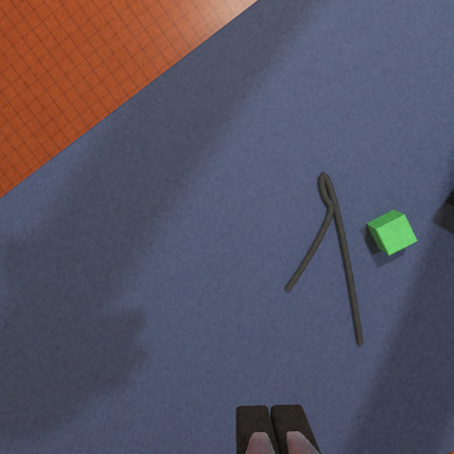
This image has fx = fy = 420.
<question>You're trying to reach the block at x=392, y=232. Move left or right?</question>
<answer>right</answer>
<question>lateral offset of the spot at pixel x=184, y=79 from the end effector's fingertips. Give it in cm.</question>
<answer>left: 3.9 cm</answer>
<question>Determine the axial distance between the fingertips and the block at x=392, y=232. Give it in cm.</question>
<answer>around 26.4 cm</answer>
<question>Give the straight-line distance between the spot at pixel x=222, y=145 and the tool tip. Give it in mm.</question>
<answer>around 311 mm</answer>
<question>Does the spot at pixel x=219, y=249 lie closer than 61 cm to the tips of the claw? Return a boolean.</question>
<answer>true</answer>
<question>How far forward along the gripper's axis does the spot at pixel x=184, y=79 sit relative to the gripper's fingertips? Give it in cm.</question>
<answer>around 29.2 cm</answer>
